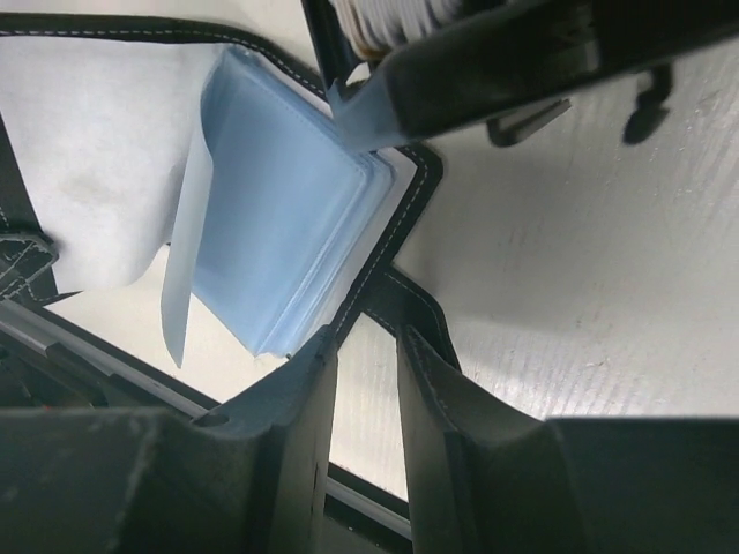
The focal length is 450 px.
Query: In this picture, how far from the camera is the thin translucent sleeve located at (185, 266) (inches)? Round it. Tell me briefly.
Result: Roughly 6 in from the viewpoint.
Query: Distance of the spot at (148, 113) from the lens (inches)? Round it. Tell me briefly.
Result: That's 5 in.
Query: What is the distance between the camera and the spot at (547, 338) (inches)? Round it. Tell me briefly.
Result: Looks like 5 in.
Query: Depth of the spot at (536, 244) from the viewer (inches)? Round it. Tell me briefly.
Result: About 5 in.
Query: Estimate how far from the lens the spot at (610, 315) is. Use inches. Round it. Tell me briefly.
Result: 5 in, roughly.
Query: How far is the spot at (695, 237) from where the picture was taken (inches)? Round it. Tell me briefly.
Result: The spot at (695, 237) sits about 4 in away.
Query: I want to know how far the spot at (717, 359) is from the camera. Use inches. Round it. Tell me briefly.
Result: That's 5 in.
